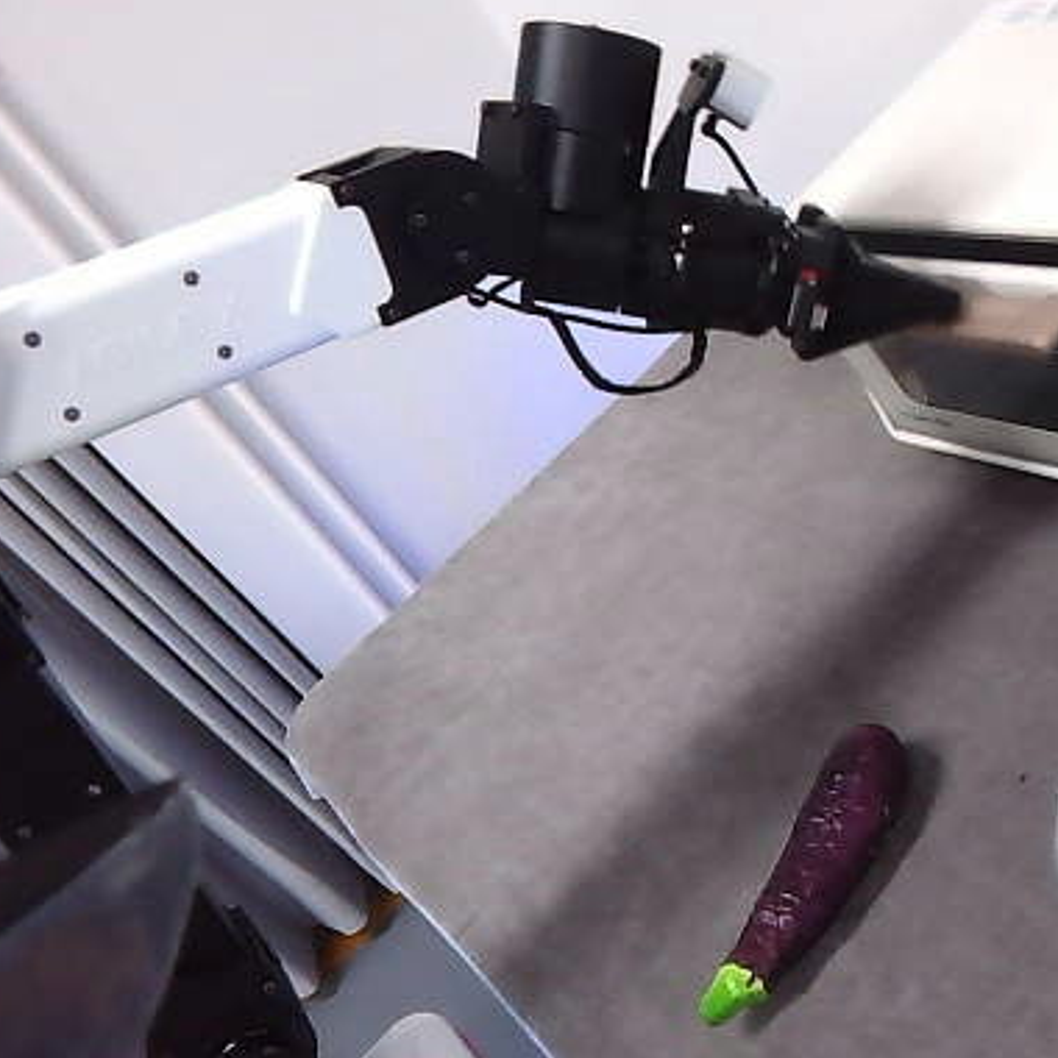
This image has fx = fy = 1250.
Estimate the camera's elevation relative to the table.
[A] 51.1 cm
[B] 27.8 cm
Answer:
A
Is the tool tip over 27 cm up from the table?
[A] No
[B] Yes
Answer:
B
